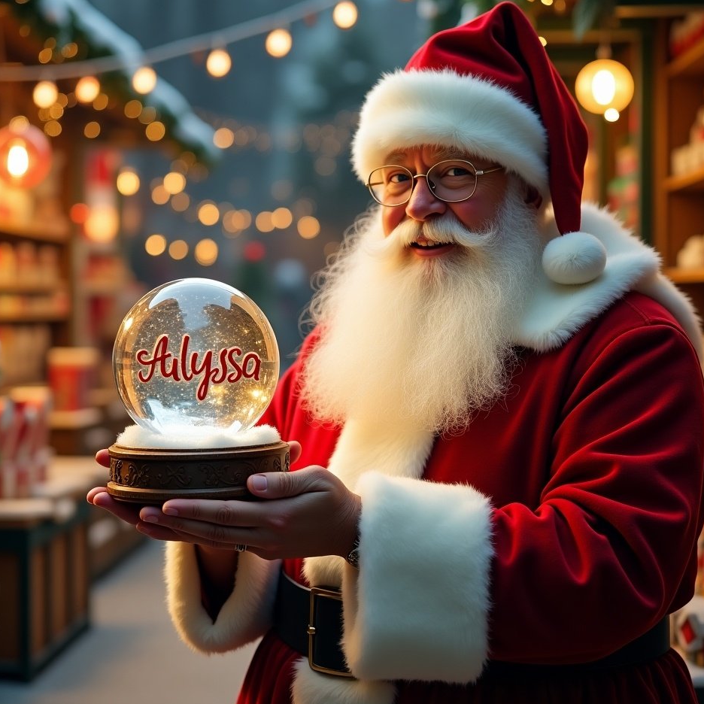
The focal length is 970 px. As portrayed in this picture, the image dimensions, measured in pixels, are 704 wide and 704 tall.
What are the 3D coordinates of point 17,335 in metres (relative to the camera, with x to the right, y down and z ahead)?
(-2.25, -0.11, 6.53)

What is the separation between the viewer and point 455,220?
1733 millimetres

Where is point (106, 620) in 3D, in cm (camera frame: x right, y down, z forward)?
(-142, 155, 561)

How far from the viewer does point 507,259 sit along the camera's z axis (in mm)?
1748

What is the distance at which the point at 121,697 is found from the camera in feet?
14.4

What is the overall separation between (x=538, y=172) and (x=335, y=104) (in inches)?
444

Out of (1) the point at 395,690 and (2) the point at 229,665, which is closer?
(1) the point at 395,690

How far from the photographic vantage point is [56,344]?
7.39 metres

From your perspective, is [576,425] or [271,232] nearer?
[576,425]

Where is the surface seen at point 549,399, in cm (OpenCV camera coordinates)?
(31, 7, 153)

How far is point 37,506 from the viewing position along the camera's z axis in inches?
181

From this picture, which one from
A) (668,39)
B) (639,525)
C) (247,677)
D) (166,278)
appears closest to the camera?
(639,525)

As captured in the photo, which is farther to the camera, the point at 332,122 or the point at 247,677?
the point at 332,122

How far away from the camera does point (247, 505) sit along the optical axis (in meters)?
1.30

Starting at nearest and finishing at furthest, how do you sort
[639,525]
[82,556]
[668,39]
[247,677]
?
[639,525] < [247,677] < [668,39] < [82,556]

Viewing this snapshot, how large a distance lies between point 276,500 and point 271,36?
427 cm

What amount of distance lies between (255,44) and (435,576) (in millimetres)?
11636

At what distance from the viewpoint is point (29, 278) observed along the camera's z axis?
6.59 metres

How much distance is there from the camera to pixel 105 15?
11558 millimetres

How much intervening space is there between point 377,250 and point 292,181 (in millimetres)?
10329

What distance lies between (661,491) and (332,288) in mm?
1012

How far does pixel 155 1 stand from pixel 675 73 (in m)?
8.79

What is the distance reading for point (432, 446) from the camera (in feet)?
5.43
